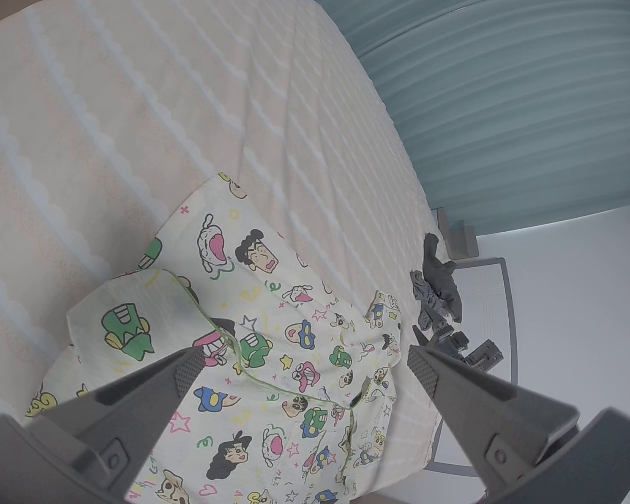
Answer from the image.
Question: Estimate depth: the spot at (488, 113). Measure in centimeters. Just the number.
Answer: 94.7

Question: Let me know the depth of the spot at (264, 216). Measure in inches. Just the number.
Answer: 11.0

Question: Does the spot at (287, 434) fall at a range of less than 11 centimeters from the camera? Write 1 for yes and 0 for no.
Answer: 0

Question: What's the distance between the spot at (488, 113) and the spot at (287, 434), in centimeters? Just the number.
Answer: 166.0

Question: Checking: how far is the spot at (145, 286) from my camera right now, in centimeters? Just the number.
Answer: 14.7

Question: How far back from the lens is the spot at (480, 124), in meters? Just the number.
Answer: 1.019

